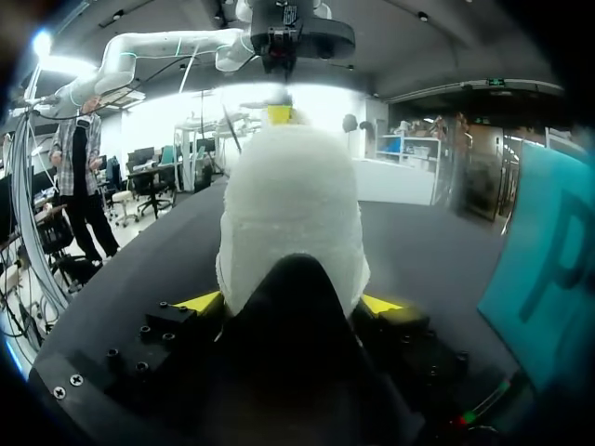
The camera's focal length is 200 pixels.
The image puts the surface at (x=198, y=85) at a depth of 10.2 feet.
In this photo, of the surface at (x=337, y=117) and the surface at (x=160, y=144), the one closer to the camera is the surface at (x=160, y=144).
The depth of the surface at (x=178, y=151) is 6.2 feet.
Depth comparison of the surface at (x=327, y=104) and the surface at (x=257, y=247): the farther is the surface at (x=327, y=104).
